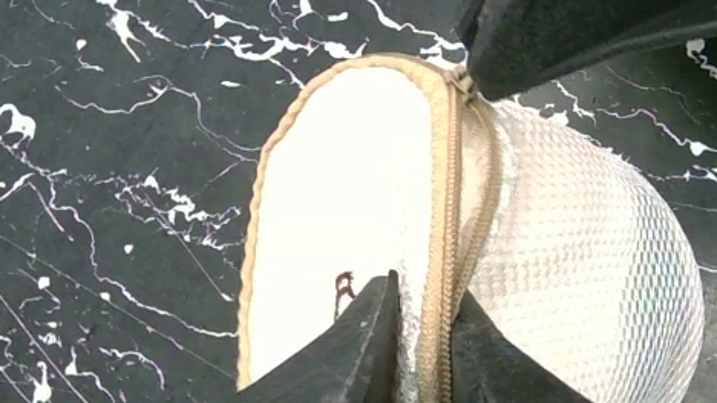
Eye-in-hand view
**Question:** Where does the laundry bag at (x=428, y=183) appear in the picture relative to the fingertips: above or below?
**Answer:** above

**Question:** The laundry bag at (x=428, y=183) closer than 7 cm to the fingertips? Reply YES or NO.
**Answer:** YES

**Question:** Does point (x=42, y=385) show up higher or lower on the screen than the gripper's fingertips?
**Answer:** lower

